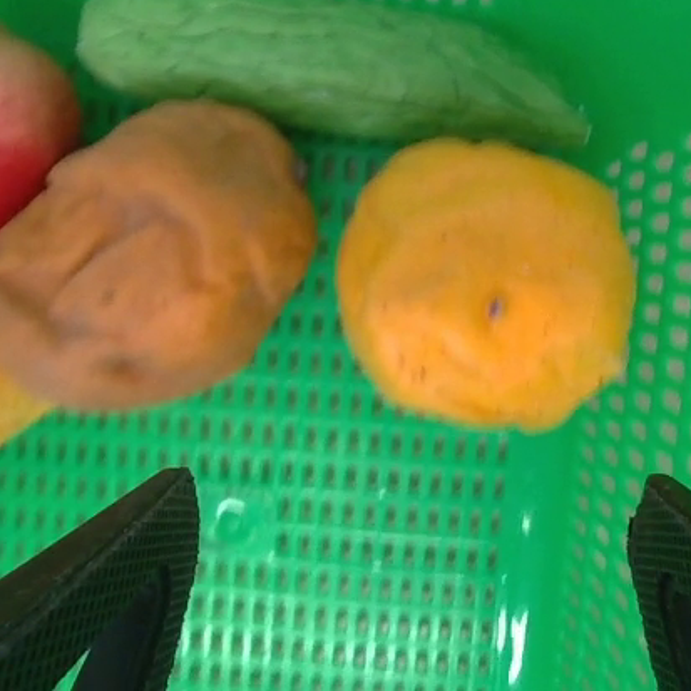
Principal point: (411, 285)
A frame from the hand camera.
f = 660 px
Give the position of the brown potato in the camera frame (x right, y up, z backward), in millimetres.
(-58, 3, -141)
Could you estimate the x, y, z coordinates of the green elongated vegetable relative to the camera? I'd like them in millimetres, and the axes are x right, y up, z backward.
(-22, 55, -162)
